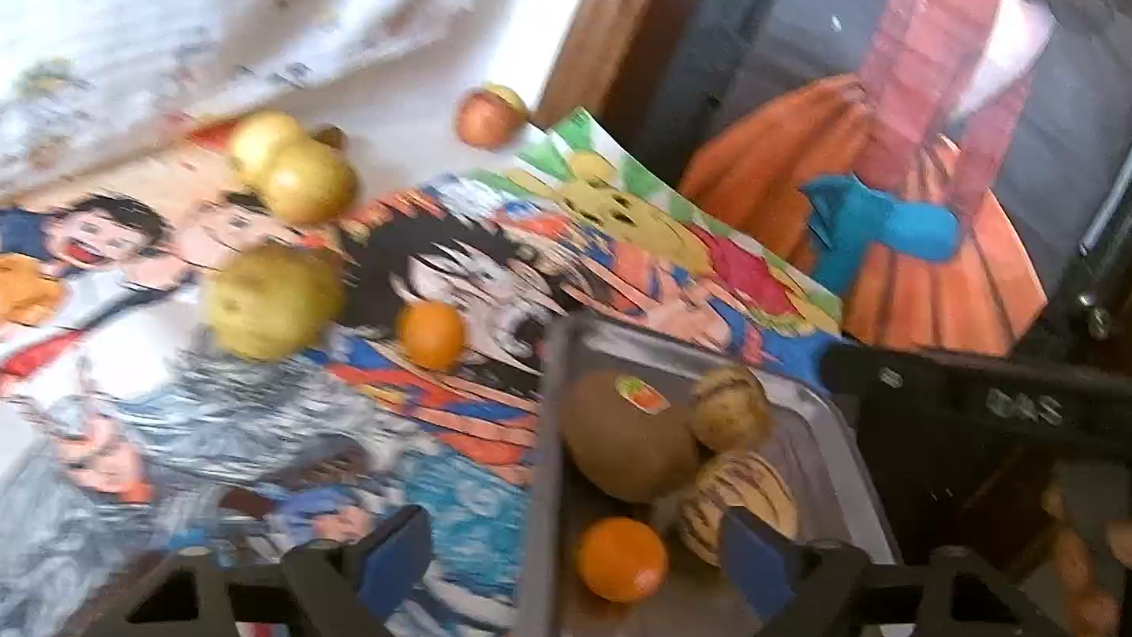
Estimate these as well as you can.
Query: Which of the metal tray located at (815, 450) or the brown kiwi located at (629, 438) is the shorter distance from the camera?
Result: the brown kiwi
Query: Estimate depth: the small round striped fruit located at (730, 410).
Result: 11.3 in
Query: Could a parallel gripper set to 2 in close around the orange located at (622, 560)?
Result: yes
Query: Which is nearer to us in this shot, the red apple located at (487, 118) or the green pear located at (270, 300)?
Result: the green pear
